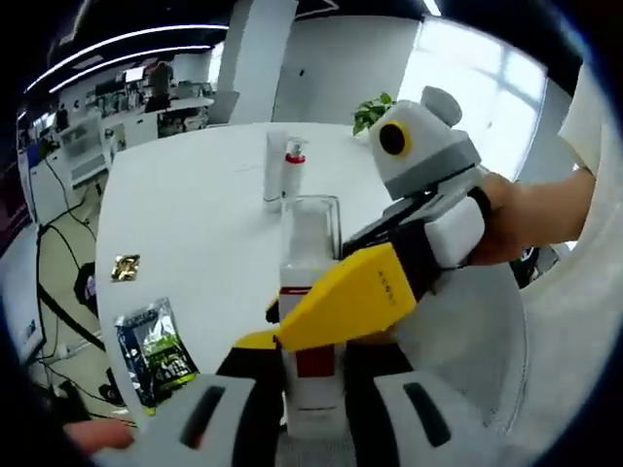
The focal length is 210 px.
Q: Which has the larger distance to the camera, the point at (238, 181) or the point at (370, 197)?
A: The point at (370, 197).
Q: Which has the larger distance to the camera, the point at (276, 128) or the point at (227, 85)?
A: The point at (227, 85).
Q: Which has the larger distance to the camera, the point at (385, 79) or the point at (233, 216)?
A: The point at (385, 79).
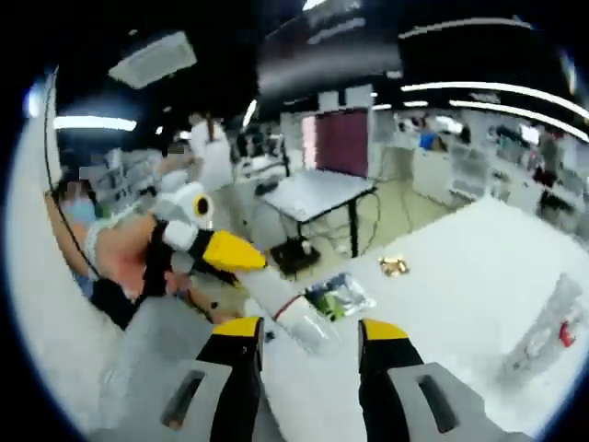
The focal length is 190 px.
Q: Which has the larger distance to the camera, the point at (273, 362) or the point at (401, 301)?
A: The point at (401, 301).
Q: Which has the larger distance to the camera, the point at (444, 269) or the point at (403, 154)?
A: The point at (403, 154).
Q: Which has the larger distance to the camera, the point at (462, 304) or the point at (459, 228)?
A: The point at (459, 228).
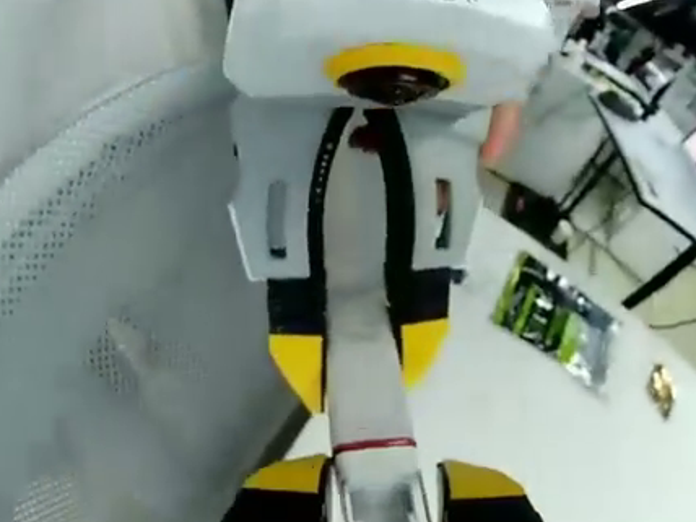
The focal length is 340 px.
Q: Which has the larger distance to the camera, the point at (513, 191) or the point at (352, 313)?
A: The point at (513, 191).
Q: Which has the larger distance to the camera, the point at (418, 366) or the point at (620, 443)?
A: The point at (620, 443).
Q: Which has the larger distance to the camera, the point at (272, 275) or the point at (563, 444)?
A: The point at (563, 444).
